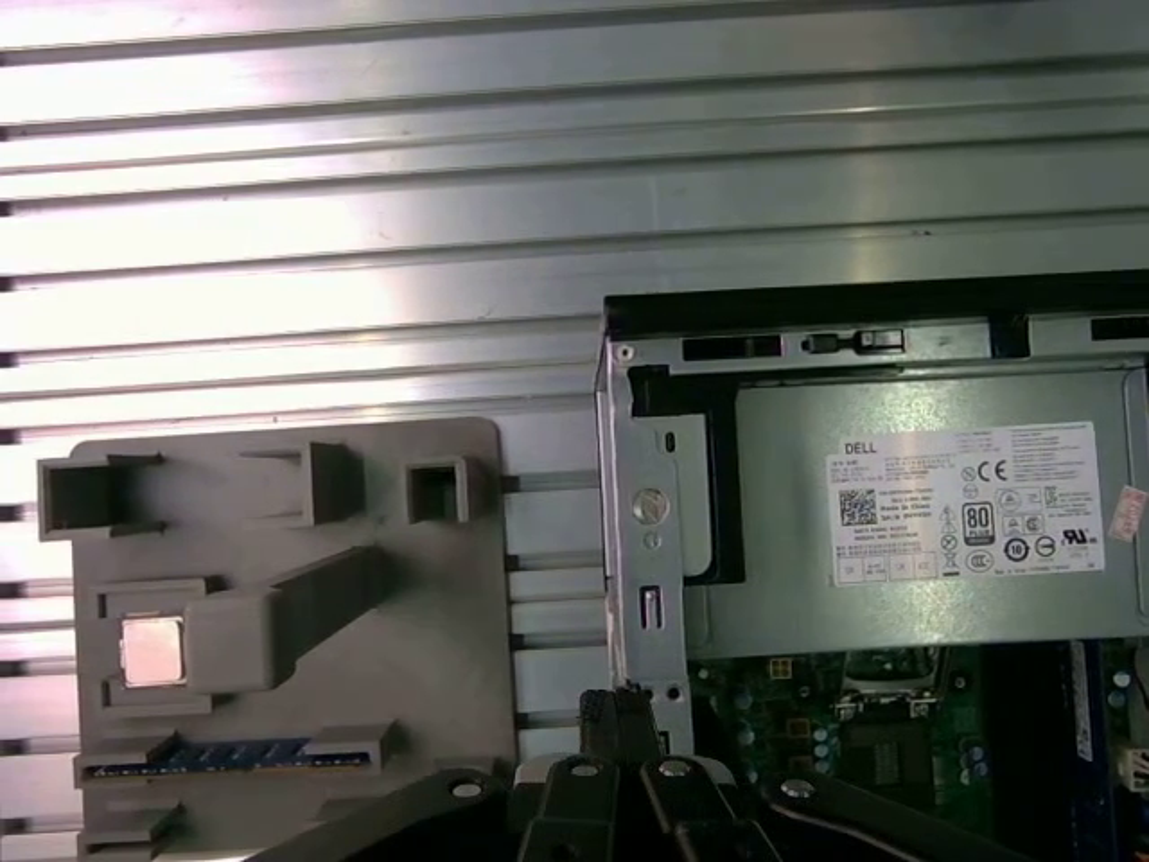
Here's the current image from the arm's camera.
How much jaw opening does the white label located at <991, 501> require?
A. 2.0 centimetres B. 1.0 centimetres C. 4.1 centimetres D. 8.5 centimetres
C.
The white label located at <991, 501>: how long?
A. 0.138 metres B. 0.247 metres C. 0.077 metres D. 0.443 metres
C.
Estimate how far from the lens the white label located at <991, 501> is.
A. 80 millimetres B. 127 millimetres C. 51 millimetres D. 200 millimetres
D.
